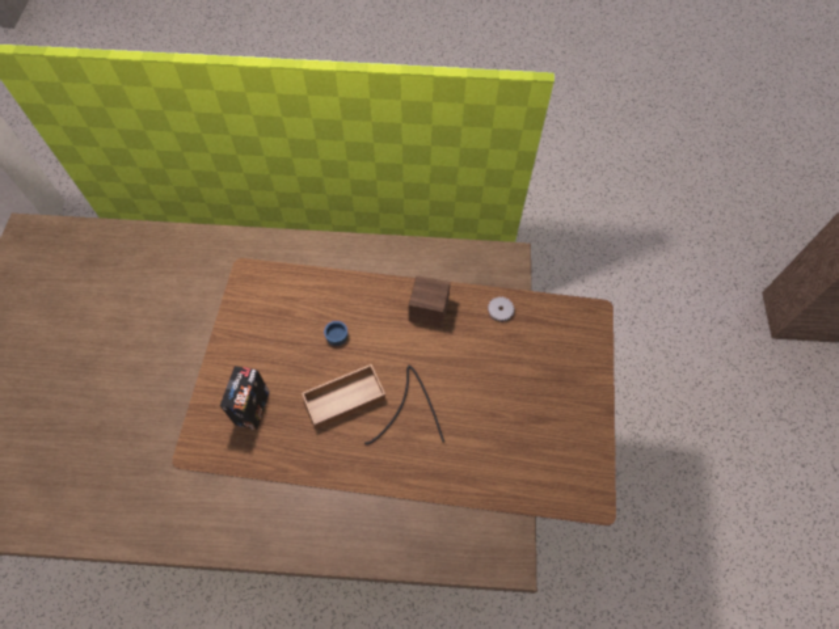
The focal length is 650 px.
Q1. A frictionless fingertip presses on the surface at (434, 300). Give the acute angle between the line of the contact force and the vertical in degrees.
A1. 0 deg

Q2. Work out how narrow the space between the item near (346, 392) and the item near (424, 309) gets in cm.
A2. 11 cm

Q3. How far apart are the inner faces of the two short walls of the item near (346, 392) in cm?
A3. 11 cm

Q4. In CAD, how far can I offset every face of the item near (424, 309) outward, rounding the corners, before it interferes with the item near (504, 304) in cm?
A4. 7 cm

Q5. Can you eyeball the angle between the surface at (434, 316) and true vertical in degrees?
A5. 1 deg

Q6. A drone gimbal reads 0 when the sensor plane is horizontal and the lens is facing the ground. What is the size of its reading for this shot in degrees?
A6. 28 deg

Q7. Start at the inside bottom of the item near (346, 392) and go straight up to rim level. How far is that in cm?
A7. 2 cm

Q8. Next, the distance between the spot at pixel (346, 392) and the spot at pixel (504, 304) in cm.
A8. 30 cm

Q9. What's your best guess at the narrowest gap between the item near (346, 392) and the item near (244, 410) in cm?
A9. 6 cm

